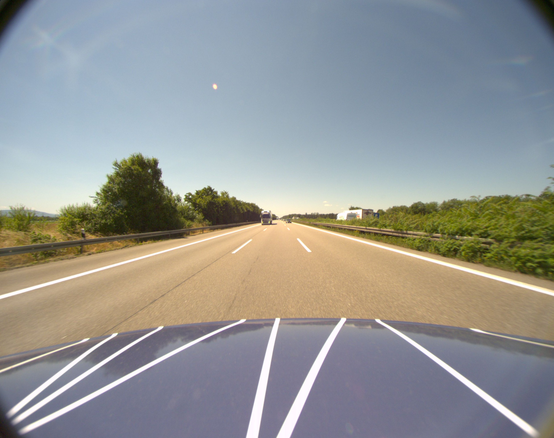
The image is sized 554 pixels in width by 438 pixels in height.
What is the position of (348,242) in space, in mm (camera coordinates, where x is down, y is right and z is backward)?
(1358, 4445, -12206)

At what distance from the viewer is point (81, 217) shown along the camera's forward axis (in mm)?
14946

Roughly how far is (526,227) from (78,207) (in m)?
25.4

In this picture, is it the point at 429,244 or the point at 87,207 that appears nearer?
the point at 429,244

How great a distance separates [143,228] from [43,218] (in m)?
7.22

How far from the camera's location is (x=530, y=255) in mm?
4705

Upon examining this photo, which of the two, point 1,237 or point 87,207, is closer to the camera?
point 1,237

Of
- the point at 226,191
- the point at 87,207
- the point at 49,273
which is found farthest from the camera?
the point at 226,191

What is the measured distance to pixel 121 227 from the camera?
15.9 meters

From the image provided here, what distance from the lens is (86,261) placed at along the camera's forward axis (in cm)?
878

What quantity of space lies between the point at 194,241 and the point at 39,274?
9.02 metres

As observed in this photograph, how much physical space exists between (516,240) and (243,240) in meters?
13.4

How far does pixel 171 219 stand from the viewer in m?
21.8

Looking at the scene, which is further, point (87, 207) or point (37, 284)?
point (87, 207)

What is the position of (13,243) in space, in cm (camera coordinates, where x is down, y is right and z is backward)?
(109, -1298, -956)

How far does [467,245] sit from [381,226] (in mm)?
6116

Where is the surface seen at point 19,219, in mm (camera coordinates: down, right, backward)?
(-96, -15749, -11854)

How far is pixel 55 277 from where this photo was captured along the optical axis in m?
6.23

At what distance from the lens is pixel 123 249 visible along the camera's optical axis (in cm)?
1220

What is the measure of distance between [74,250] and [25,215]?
159 inches

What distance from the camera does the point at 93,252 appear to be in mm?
12167

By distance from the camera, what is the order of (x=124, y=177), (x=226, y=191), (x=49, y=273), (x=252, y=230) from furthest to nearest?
(x=226, y=191), (x=252, y=230), (x=124, y=177), (x=49, y=273)

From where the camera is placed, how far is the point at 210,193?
1470 inches
